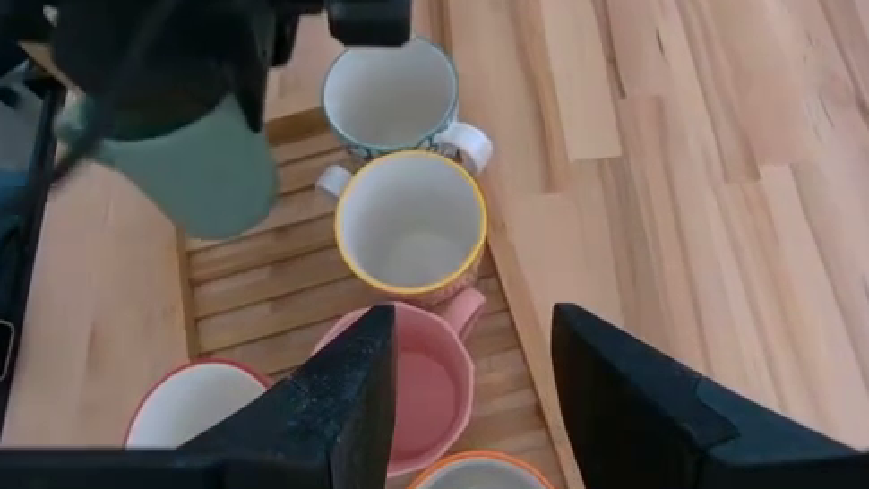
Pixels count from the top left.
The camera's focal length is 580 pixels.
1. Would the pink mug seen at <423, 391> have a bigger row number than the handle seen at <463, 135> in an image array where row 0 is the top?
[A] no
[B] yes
B
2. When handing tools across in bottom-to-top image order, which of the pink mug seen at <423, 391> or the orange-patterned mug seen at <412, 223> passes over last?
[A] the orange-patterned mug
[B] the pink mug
A
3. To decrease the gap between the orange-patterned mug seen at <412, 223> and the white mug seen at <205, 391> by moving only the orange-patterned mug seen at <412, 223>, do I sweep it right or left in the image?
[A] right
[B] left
B
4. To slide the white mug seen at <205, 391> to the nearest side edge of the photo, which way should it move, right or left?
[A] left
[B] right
A
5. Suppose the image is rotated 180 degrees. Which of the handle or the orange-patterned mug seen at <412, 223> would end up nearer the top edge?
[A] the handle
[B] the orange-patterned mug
B
